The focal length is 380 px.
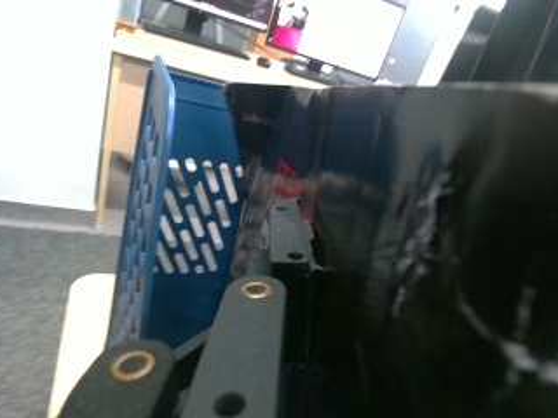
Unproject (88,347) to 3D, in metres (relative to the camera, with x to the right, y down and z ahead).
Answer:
(-0.176, 0.128, 0.344)

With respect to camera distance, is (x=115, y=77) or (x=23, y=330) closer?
(x=23, y=330)

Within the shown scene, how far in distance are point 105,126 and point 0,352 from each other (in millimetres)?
788

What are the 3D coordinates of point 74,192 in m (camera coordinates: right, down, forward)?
(-0.800, -0.065, 1.461)

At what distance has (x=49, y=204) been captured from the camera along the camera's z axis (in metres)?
1.454

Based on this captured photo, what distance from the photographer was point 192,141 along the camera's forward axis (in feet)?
0.721

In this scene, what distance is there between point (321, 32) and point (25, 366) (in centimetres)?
170.8

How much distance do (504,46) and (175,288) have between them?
5.504 feet

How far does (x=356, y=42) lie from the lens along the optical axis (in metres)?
1.844

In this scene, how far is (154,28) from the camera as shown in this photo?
148.4 centimetres

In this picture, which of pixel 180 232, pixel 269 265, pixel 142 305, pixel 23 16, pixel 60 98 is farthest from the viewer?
pixel 60 98

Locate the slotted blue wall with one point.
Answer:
(166, 216)

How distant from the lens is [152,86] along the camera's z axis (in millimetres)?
182

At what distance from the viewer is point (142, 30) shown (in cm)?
143.3

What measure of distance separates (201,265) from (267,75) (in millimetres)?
1344

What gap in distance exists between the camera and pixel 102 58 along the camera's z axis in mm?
1248

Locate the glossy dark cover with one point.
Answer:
(443, 242)

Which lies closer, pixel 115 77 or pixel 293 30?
pixel 115 77

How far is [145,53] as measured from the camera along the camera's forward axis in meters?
1.277
